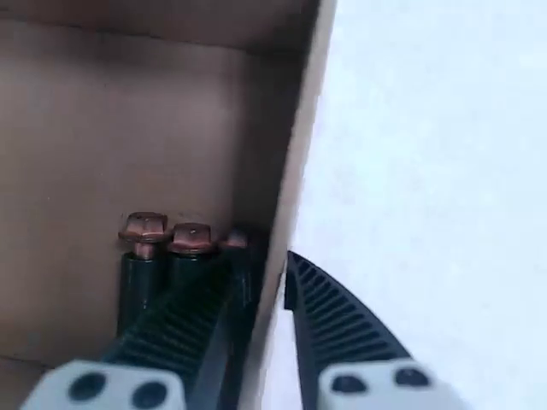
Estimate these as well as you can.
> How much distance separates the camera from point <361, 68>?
It's 15.6 centimetres away.
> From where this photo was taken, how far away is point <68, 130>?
16.9 centimetres.
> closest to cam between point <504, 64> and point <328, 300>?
Point <328, 300> is closest.
